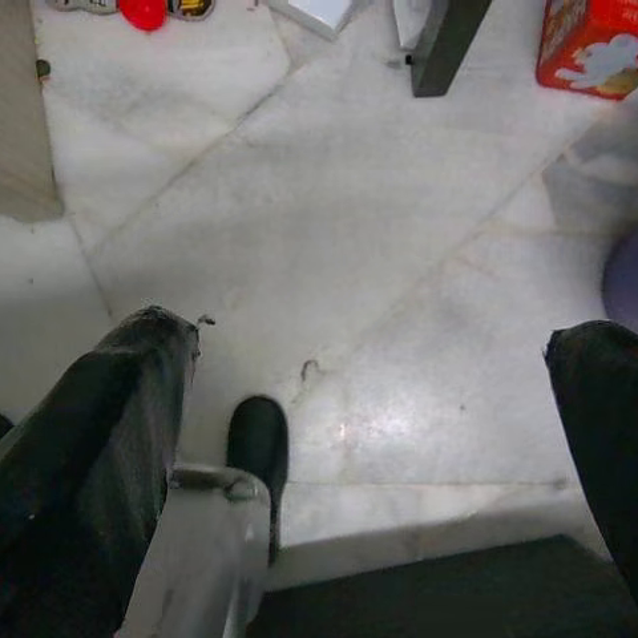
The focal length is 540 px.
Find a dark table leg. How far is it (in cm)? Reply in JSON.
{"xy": [445, 47], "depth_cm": 56.5}
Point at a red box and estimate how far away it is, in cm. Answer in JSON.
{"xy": [620, 47], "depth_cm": 57.7}
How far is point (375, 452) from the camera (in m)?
0.642
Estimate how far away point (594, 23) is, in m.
0.546
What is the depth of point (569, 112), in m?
0.671
